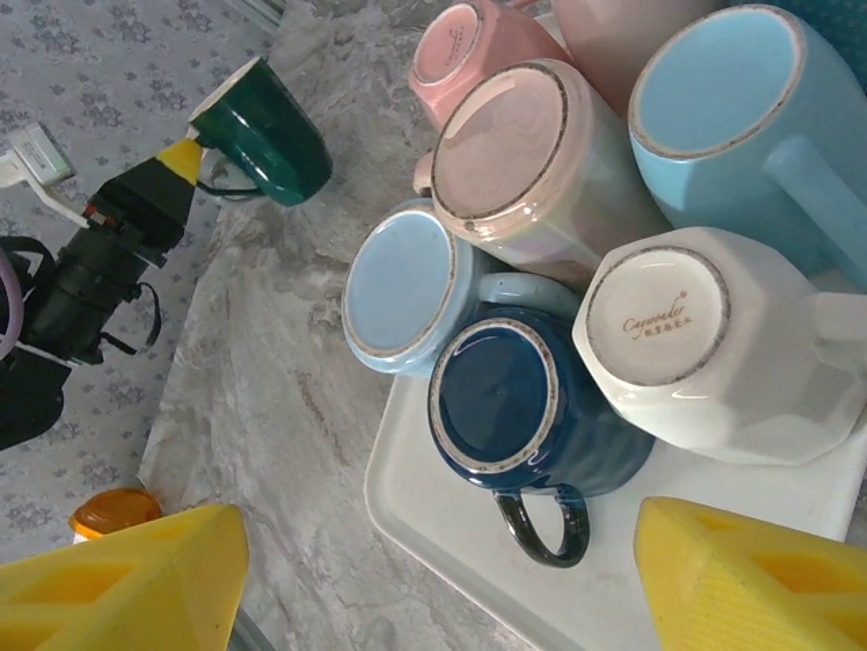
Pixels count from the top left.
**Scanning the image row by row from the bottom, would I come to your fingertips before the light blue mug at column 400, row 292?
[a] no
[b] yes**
[b]

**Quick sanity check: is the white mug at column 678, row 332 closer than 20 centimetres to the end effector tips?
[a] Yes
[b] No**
[a]

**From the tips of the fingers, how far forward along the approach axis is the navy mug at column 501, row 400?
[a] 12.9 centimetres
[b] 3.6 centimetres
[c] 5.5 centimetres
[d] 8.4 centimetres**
[a]

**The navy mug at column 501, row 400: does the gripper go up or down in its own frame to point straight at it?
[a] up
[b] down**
[b]

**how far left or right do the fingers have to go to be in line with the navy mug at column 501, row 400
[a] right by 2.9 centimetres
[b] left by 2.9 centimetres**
[a]

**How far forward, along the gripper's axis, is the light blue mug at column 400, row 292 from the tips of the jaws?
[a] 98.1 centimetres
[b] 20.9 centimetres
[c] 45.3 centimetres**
[b]

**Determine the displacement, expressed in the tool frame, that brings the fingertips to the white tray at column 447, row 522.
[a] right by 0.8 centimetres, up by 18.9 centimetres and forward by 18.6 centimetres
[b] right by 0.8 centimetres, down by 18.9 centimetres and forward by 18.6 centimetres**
[b]

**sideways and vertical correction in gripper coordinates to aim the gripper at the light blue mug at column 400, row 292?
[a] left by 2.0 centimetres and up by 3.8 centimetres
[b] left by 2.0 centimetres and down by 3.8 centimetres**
[b]

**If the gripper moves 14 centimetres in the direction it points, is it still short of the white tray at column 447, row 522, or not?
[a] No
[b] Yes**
[b]

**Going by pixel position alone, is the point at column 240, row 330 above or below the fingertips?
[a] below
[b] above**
[b]

